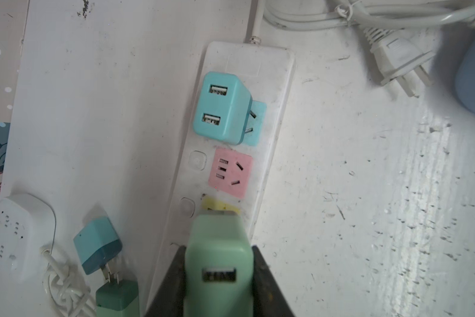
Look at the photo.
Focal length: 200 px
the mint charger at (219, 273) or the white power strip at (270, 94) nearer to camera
The mint charger.

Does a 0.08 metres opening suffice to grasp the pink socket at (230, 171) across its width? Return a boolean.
True

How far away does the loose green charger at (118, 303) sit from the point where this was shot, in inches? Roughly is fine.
9 inches.

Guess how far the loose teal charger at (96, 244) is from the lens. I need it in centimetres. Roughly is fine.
23 centimetres.

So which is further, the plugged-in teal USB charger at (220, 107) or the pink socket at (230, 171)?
The pink socket.

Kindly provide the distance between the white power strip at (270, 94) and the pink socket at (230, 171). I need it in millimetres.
68 millimetres.

